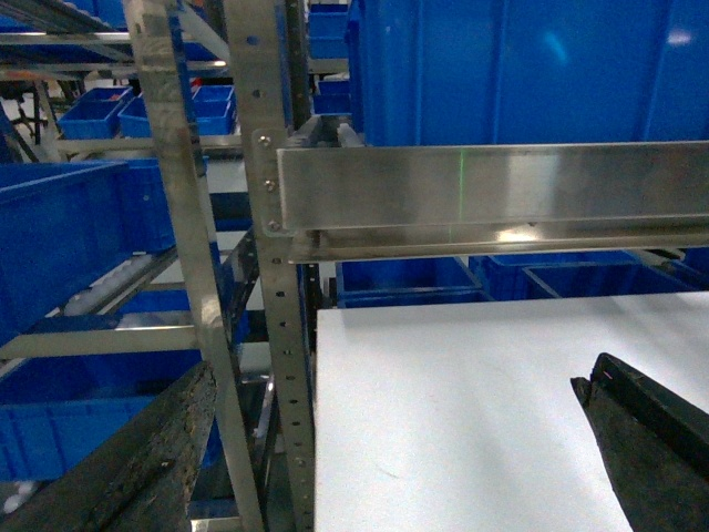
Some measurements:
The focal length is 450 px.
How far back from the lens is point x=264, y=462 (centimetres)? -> Depth: 85.8cm.
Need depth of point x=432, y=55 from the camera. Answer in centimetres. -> The depth is 36.8cm.
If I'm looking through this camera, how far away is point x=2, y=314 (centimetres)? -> I'd estimate 52.8cm.
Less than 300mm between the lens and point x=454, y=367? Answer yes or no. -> no
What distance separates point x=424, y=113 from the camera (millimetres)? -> 386mm from the camera.
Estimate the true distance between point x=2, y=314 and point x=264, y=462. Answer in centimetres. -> Estimated: 51.1cm.
